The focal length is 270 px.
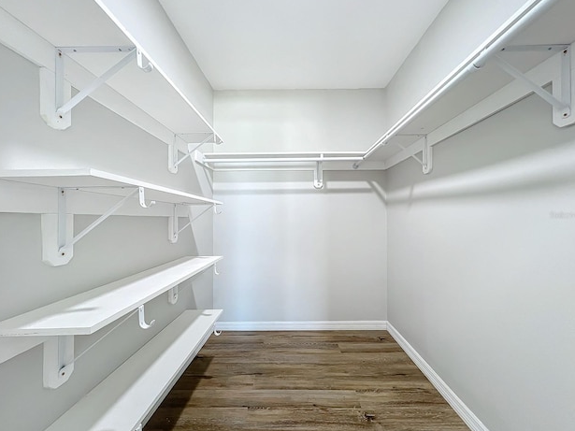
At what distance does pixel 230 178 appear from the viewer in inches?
107

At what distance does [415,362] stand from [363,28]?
2467 millimetres

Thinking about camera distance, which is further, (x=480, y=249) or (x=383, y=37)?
(x=383, y=37)

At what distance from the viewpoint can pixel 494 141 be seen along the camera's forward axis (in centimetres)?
129

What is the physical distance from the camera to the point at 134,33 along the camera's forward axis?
133 cm

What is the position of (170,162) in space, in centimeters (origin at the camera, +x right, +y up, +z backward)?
(-76, 35, -175)

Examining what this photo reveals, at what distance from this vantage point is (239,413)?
156 cm

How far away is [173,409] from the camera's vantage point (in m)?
1.59

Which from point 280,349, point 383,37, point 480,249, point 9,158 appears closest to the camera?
point 9,158

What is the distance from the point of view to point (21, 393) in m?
0.79

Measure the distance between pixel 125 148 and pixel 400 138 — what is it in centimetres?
174

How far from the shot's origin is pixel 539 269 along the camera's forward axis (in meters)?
1.06

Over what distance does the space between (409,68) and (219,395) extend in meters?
2.76

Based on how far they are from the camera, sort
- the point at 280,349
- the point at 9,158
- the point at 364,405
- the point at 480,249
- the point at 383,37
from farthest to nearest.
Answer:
1. the point at 280,349
2. the point at 383,37
3. the point at 364,405
4. the point at 480,249
5. the point at 9,158

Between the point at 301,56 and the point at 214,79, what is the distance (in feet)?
2.85

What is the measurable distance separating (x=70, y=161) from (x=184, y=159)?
0.97m

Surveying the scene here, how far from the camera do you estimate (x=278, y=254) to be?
8.83 ft

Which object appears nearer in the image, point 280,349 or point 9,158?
point 9,158

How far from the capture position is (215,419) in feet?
4.98

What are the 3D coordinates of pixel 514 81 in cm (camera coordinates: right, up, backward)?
(95, 56, -113)

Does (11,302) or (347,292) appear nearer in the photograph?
(11,302)

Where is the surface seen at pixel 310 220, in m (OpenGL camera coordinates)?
(0.23, -0.05, -2.70)

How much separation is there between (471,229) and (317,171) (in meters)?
1.45
